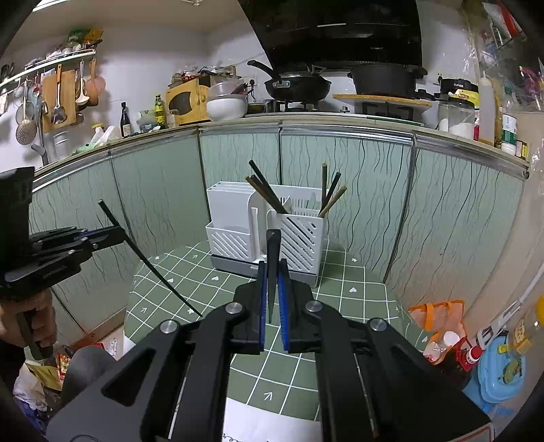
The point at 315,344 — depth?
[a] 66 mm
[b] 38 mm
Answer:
[a]
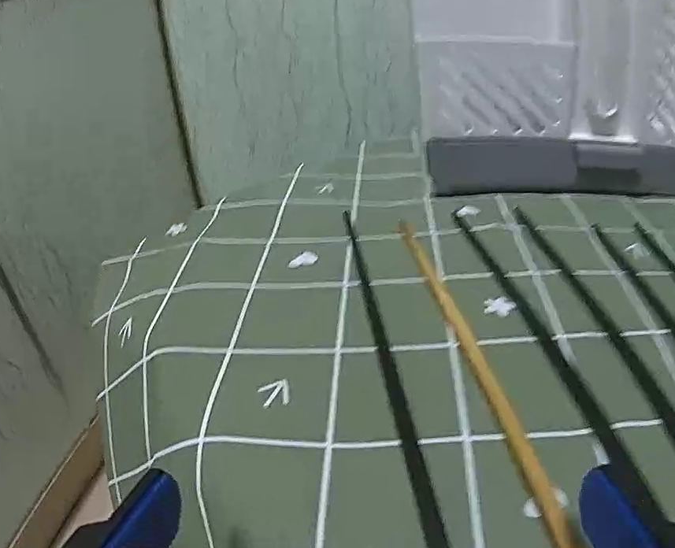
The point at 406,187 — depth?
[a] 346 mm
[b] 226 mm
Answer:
[a]
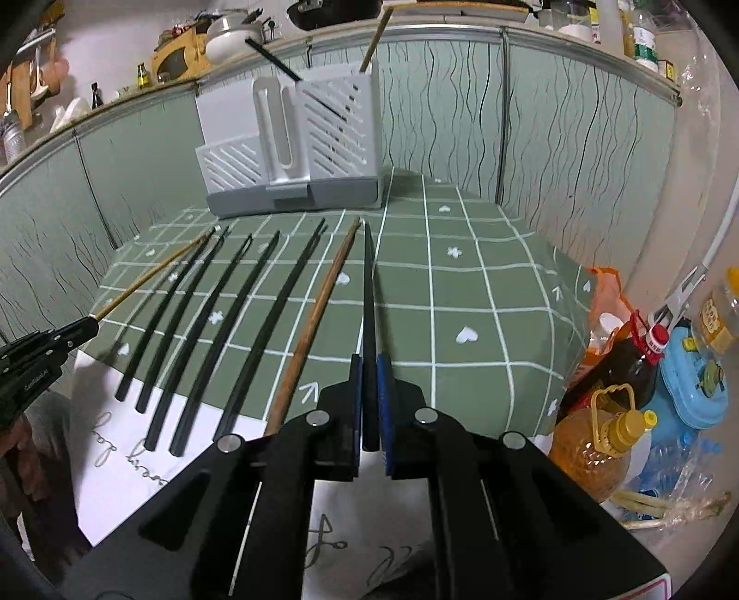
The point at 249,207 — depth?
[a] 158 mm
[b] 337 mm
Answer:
[b]
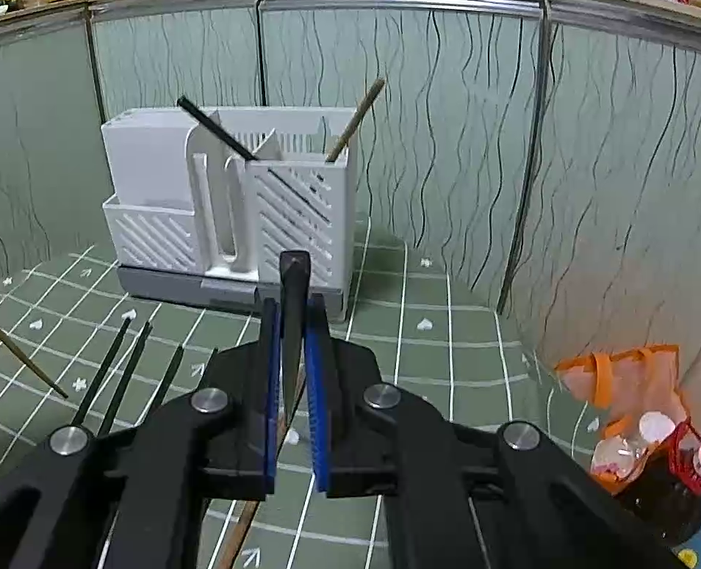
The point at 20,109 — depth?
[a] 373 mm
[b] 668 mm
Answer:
[b]
